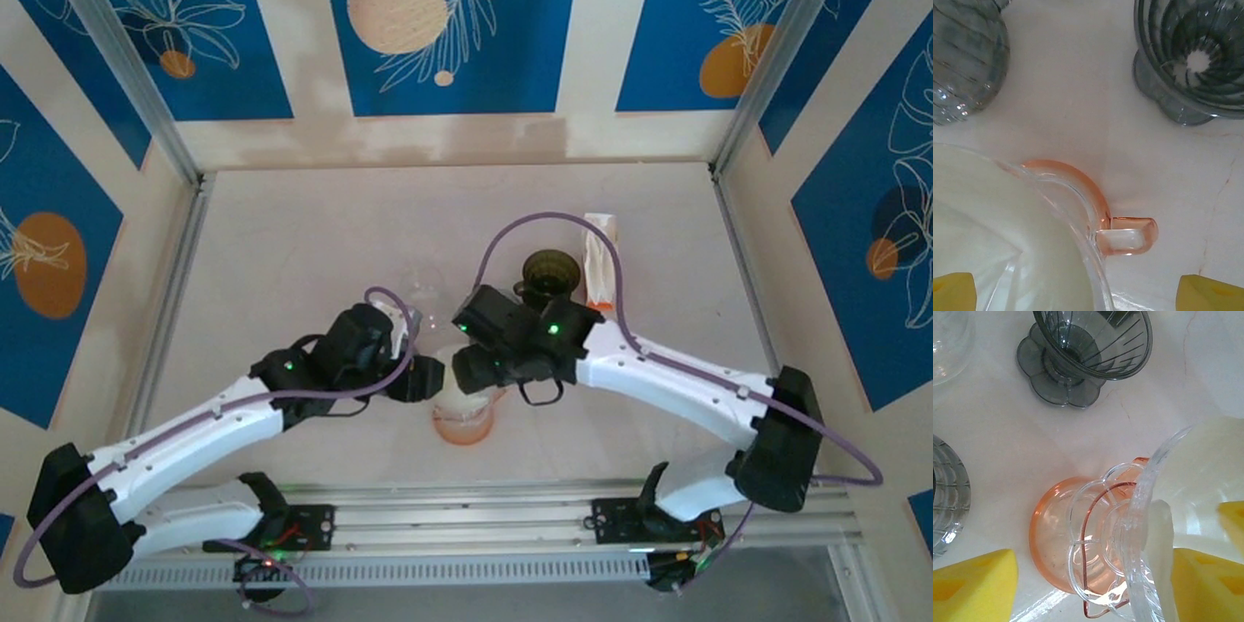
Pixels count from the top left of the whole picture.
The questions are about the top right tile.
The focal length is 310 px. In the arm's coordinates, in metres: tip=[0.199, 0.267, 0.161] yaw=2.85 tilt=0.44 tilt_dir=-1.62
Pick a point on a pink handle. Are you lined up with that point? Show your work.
Pink handle: at (1124, 234)
Where the gripper would land: (1096, 217)
Gap right in the image ≈ 0.019 m
Gap up in the image ≈ 0.000 m
Image right, in the arm's axes = (cos(yaw), sin(yaw)) = (cos(2.85), sin(2.85)) = (-0.958, 0.287)
Image up, in the arm's axes = (-sin(yaw), cos(yaw)) = (-0.287, -0.958)
Move = gap right · image right + gap up · image up = 0.019 · (-0.958, 0.287) + 0.000 · (-0.287, -0.958) = (-0.018, 0.005) m
Target = tip + move = (0.199, 0.267) + (-0.018, 0.005) = (0.181, 0.272) m
Distance to move = √((-0.018)² + 0.005²) = 0.019 m
Lined up (within 0.02 m)? 0.019 < 0.02, so yes
